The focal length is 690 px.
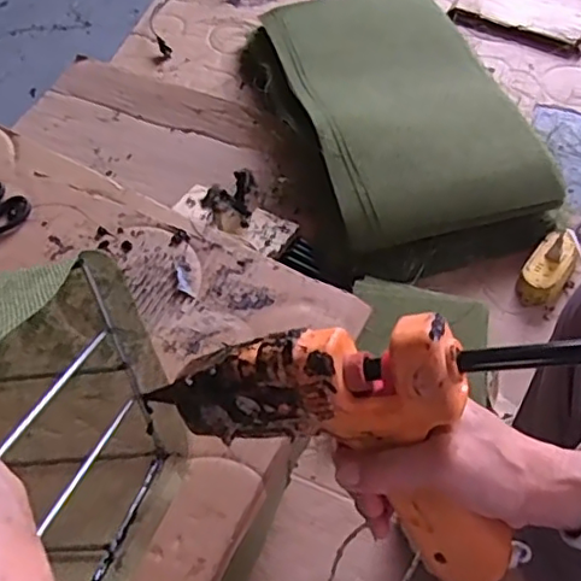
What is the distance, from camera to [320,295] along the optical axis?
0.576 meters

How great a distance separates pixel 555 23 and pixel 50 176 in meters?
1.060

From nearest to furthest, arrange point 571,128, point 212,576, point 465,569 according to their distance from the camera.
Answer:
point 465,569 → point 212,576 → point 571,128

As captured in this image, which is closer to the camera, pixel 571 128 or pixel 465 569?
pixel 465 569

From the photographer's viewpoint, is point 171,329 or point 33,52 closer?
point 171,329

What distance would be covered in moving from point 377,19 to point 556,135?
0.409 m

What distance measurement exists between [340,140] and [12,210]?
1.697 ft

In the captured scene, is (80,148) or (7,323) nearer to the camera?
(7,323)

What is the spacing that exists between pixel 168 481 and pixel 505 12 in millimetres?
1230

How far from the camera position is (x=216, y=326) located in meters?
0.566

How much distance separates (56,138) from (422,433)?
102.4cm

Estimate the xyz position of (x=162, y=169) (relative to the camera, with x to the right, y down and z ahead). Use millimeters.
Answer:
(-211, -200, 1146)

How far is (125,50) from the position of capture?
135.7cm

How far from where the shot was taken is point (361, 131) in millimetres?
1023

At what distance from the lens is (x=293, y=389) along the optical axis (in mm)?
347

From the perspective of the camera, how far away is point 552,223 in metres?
1.010

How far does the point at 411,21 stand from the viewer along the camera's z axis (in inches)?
49.86

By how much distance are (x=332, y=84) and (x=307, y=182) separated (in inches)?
6.88

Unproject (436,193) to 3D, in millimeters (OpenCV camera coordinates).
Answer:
(215, -142, 996)

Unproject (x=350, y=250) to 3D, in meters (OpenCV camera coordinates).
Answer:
(0.084, -0.057, 0.964)

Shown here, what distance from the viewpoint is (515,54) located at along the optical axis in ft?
4.135

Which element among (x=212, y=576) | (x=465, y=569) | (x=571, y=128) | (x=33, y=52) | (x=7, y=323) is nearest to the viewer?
(x=7, y=323)

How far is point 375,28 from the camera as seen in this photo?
1.287 m
